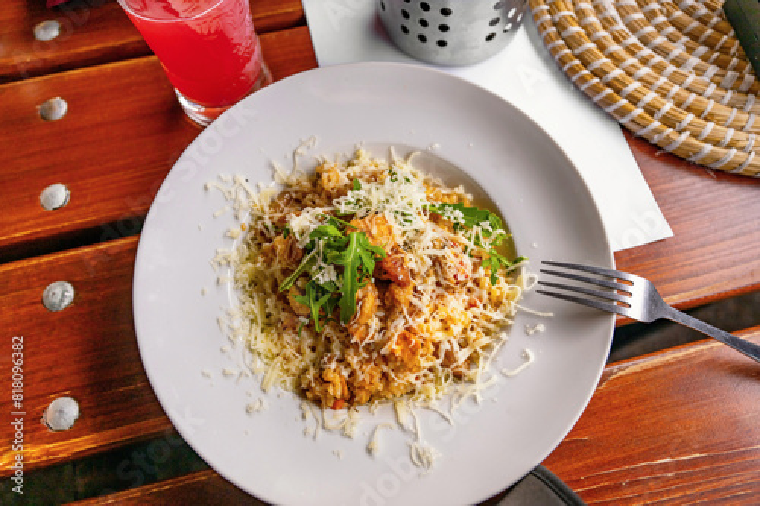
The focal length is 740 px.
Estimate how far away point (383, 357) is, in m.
0.43
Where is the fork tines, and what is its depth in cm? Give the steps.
Position in the image: (599, 281)
Endpoints: (540, 271), (630, 297)
Size in the image = sqrt((630 - 540)^2 + (297 - 271)^2) = 94 px
True size ≈ 5.3 cm
Distance = focal length * true size / size in the image = 740 * 5.3 / 94 = 41.7 cm
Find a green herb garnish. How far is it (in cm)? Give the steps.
Position in the image: (342, 265)
Endpoints: (315, 328), (351, 225)
Size in the image = sqrt((351 - 315)^2 + (328 - 225)^2) = 109 px
True size ≈ 6.2 cm
Distance = focal length * true size / size in the image = 740 * 6.2 / 109 = 42.1 cm
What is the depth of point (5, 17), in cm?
54.8
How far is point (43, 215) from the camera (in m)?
0.49
